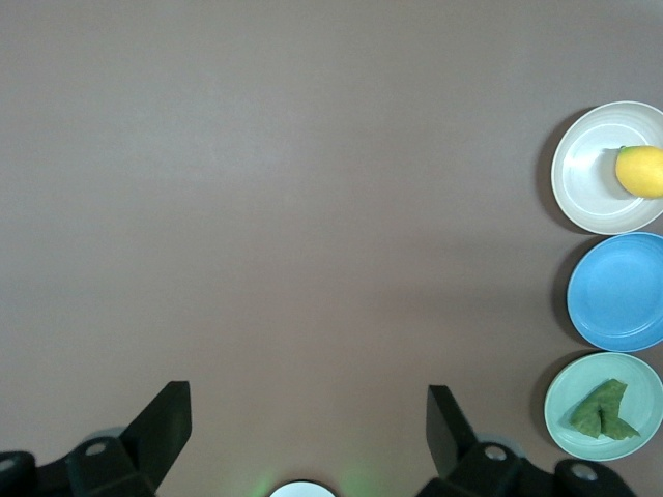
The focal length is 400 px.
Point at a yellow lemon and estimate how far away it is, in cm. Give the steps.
Location: (638, 168)
Edges: (639, 146), (639, 196)
Size in the image = 196 − 146 = 50 px
True size ≈ 7.2 cm
Depth = focal length × true size / size in the image = 400 × 7.2 / 50 = 57.6 cm
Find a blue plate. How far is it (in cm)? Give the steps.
Location: (615, 285)
Edges: (614, 236), (614, 351)
Size in the image = 351 − 236 = 115 px
True size ≈ 19.0 cm
Depth = focal length × true size / size in the image = 400 × 19.0 / 115 = 66.1 cm
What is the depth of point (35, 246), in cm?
65.3
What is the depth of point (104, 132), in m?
0.62
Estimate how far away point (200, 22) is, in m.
0.59
